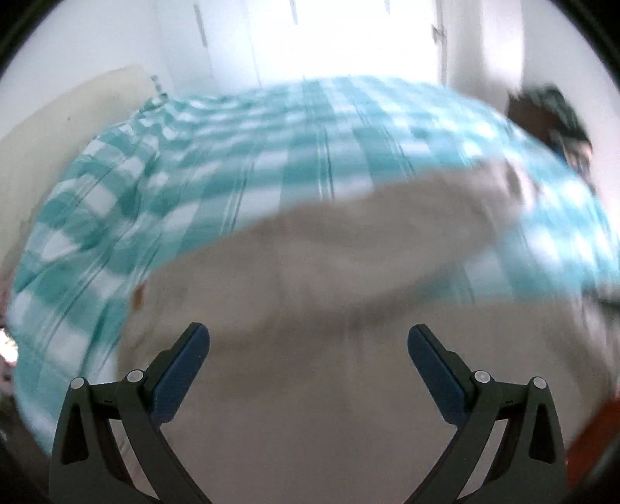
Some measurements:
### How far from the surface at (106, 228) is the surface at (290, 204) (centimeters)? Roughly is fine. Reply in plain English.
The estimated distance from the surface at (106, 228) to the surface at (290, 204) is 44 cm.

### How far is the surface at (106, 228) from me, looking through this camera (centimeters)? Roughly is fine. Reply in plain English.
The range from the camera to the surface at (106, 228) is 41 cm.

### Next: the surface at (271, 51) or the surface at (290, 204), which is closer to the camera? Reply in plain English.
Between the surface at (271, 51) and the surface at (290, 204), the lens is nearest to the surface at (290, 204).

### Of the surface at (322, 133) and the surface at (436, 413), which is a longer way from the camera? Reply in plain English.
In this photo, of the surface at (322, 133) and the surface at (436, 413), the more distant one is the surface at (322, 133).

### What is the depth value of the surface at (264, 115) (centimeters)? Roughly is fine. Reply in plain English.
Relative to the camera, the surface at (264, 115) sits at a depth of 78 cm.

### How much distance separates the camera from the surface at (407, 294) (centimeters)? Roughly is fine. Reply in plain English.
The surface at (407, 294) has a depth from the camera of 26 cm.

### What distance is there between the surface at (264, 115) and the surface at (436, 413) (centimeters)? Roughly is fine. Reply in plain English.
The 3D distance between the surface at (264, 115) and the surface at (436, 413) comes to 95 cm.

